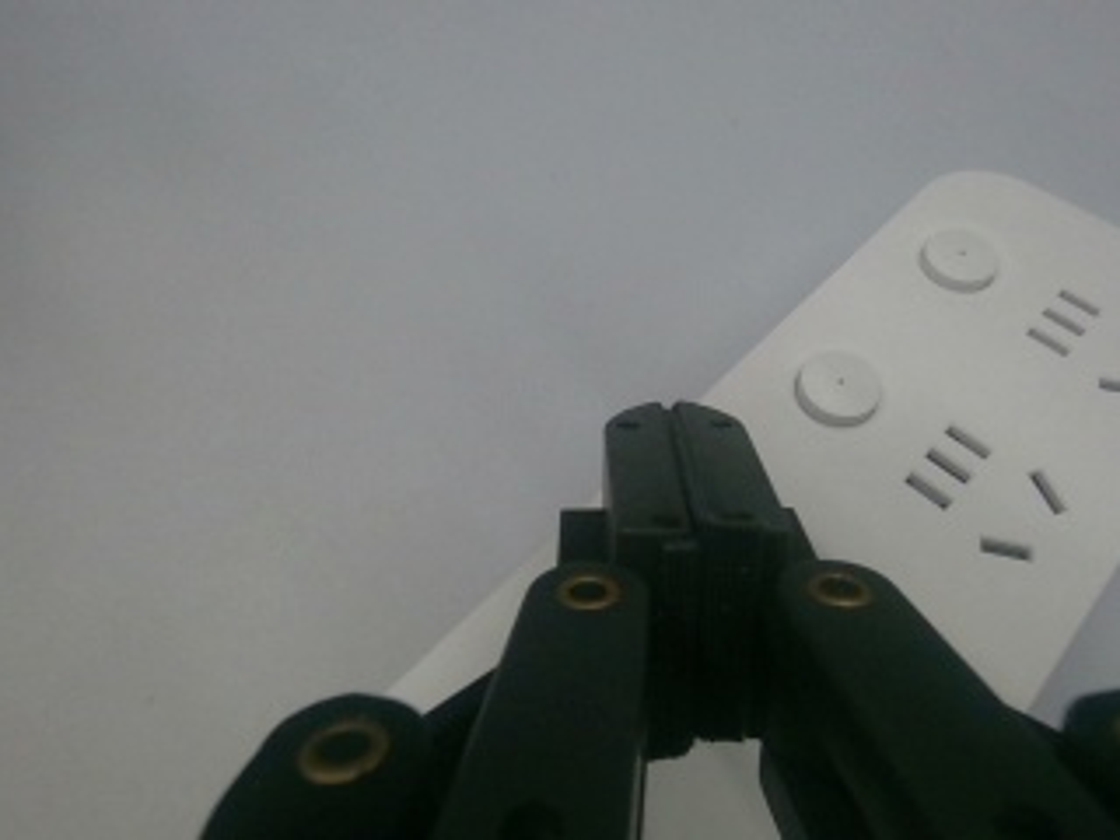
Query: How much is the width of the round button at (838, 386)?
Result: 14 mm
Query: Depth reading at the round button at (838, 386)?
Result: 129 mm
